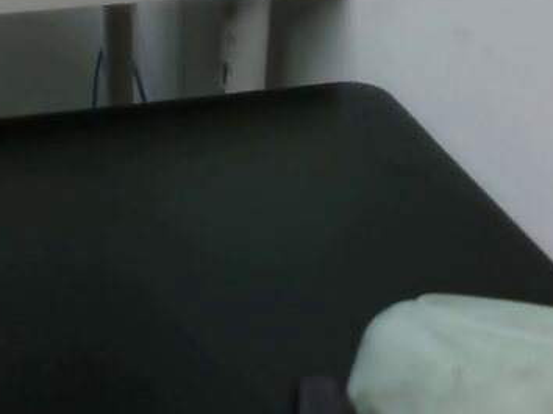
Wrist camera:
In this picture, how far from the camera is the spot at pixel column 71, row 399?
~43.9 cm
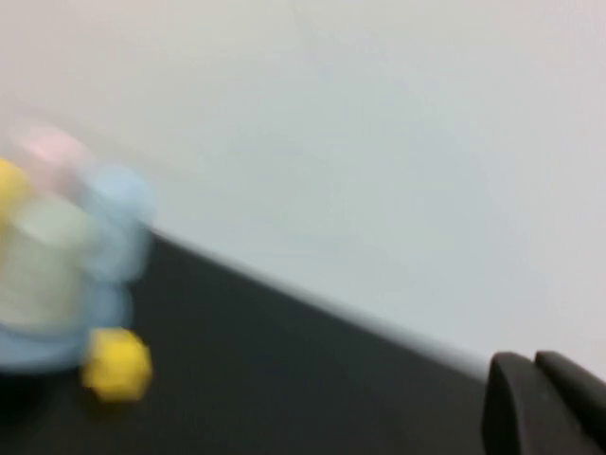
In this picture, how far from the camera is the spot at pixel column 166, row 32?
~48.7 cm
